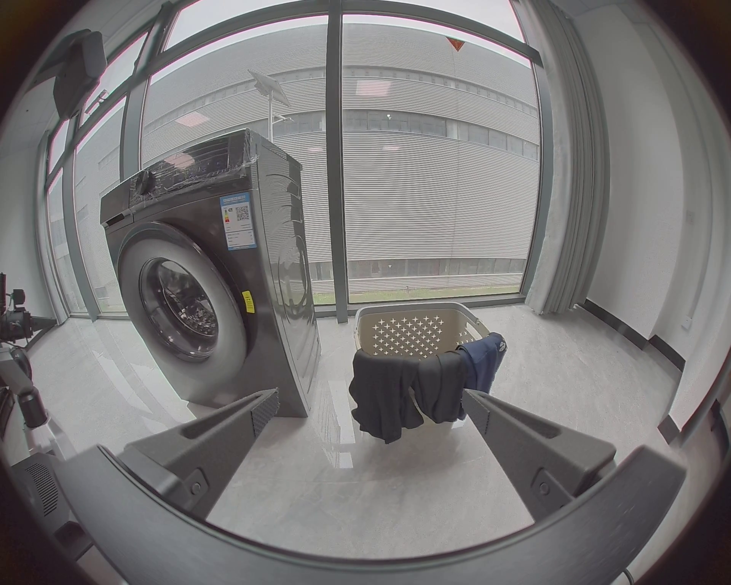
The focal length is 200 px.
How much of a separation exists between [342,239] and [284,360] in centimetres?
68.7

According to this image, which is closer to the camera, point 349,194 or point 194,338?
point 194,338

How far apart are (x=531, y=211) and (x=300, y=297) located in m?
1.677

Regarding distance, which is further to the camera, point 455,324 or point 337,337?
point 337,337

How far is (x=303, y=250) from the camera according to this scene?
27.26 inches

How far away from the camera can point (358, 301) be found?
133.2 centimetres

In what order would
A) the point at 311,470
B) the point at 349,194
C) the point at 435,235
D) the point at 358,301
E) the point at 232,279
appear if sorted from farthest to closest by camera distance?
1. the point at 358,301
2. the point at 435,235
3. the point at 349,194
4. the point at 311,470
5. the point at 232,279

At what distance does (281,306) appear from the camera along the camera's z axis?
0.470m

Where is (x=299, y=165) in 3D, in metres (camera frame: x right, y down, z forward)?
(-0.237, -0.457, 0.617)

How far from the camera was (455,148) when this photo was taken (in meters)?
0.970

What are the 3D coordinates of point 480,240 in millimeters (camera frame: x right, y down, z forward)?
(788, -359, 1228)

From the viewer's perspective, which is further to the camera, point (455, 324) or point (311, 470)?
point (455, 324)

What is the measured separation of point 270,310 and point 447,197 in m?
1.163

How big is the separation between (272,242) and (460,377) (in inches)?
21.39

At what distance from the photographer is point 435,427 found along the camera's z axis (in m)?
0.577

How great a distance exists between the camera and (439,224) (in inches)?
45.82

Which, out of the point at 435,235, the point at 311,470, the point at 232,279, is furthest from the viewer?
the point at 435,235

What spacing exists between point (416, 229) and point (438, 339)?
0.722 meters

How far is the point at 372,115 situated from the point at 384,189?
434mm

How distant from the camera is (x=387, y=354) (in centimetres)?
73.5

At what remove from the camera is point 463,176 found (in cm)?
104.5

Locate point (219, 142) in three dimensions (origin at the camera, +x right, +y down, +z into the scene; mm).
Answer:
(-282, -288, 267)

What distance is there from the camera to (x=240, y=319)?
384 millimetres
